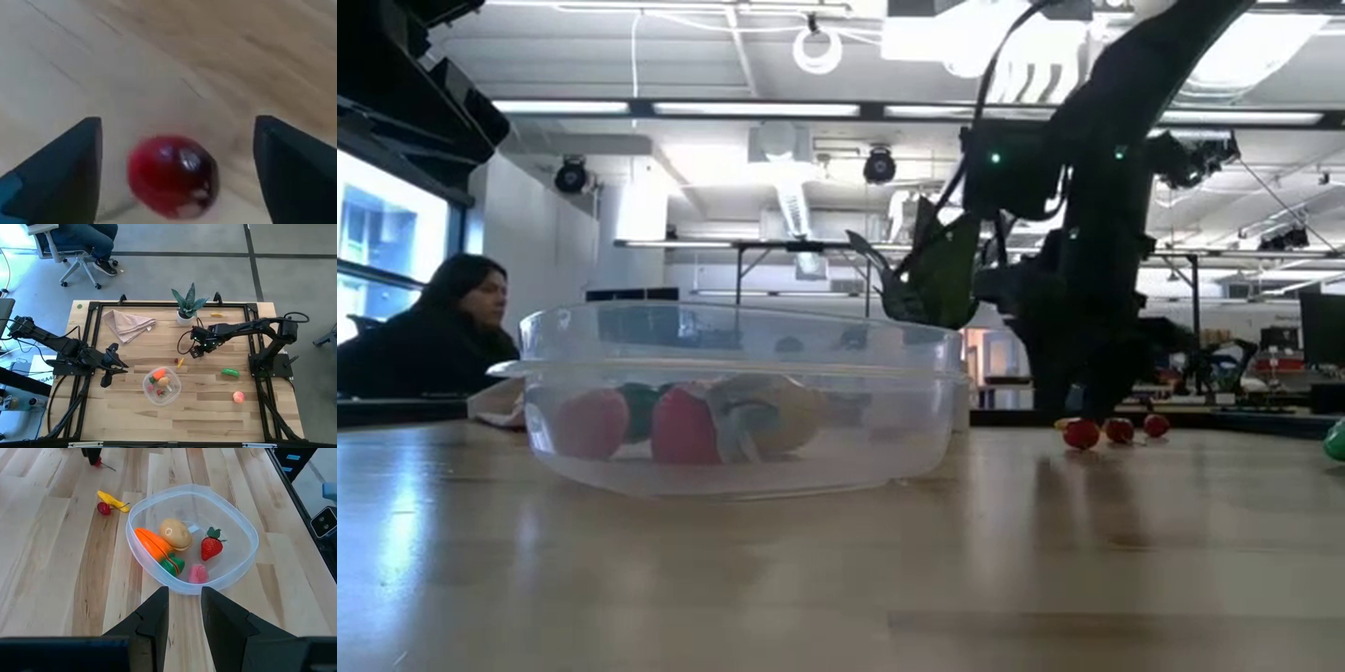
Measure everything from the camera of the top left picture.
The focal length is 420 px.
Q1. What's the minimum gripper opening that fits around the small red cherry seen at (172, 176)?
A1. 2.5 centimeters.

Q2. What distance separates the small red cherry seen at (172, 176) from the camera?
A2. 10.8 centimeters.

